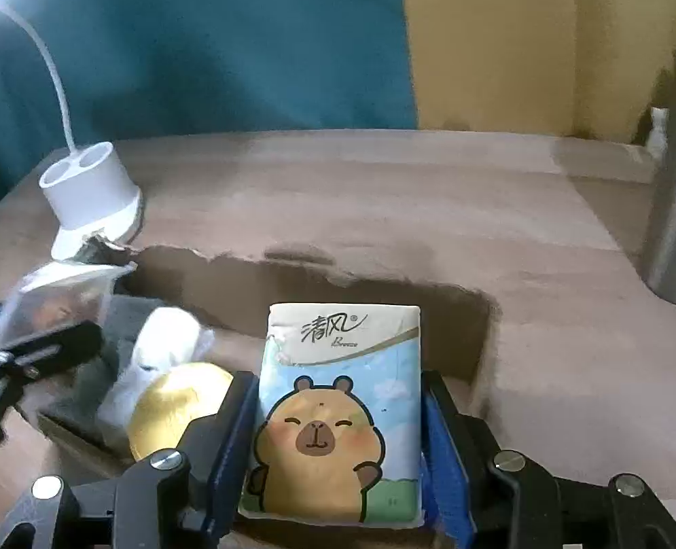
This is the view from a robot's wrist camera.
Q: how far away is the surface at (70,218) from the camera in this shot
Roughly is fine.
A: around 36 cm
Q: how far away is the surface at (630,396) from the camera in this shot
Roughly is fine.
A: around 19 cm
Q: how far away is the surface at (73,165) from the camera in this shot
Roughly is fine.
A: around 35 cm
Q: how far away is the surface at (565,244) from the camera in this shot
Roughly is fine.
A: around 27 cm
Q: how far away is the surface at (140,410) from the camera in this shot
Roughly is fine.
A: around 16 cm
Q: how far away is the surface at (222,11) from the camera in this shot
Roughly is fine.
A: around 35 cm
